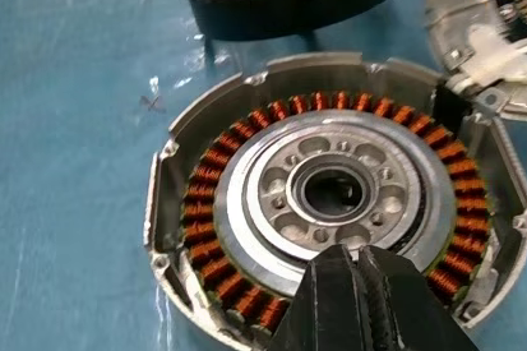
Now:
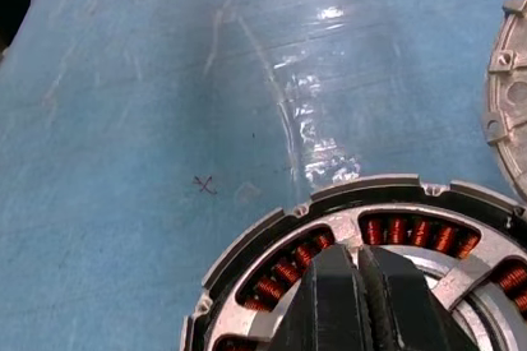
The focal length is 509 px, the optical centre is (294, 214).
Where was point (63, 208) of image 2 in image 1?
out of view
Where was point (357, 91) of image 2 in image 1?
hidden
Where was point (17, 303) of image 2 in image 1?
out of view
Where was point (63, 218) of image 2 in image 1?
out of view
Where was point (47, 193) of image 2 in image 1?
out of view
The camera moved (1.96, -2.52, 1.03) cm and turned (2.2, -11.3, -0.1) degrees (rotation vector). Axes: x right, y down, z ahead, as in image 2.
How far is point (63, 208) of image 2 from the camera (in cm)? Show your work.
Same point in image 1: out of view, so can't triangulate
Depth by eye: about 21.1 cm
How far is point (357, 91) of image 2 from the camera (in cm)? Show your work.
Same point in image 1: hidden, so can't triangulate
Depth by eye: about 21.7 cm
